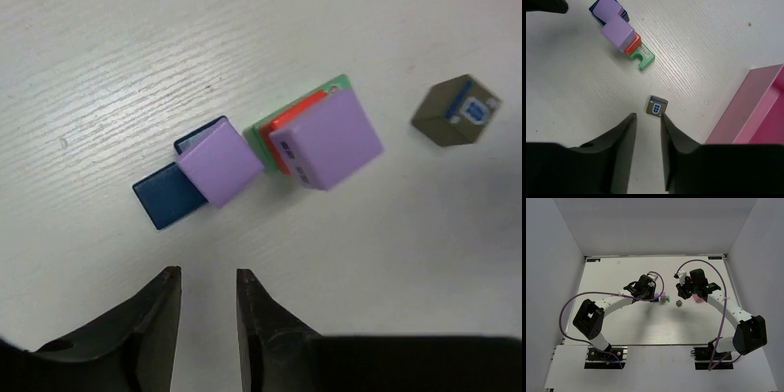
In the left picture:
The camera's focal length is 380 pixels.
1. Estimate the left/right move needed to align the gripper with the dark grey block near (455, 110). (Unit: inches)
5.5 in to the right.
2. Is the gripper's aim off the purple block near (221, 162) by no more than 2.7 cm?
Yes.
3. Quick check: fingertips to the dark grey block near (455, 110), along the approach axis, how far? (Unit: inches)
4.4 in.
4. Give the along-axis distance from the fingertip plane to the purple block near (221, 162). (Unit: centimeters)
5.3 cm.
